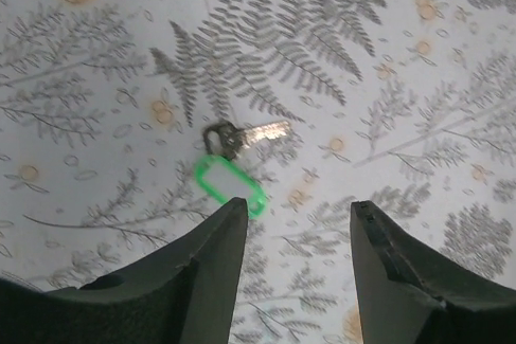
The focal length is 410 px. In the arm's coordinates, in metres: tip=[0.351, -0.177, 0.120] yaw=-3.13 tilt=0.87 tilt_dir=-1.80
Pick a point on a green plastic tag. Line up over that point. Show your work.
Green plastic tag: at (220, 178)
Going straight down, the gripper lands at: (252, 181)
Offset right in the image: about -0.018 m
Offset up in the image: about 0.002 m
Image right, in the arm's axes = (cos(yaw), sin(yaw)) = (cos(-3.13), sin(-3.13)) = (-1.000, -0.012)
Image up, in the arm's axes = (-sin(yaw), cos(yaw)) = (0.012, -1.000)
Move = offset right * image right + offset up * image up = -0.018 * (-1.000, -0.012) + 0.002 * (0.012, -1.000) = (0.018, -0.002) m
Goal = tip + move = (0.351, -0.177) + (0.018, -0.002) = (0.369, -0.179) m
Distance to move = sqrt(0.018^2 + (-0.002)^2) = 0.018 m
Already lined up (within 0.02 m)? 0.018 < 0.02, so yes
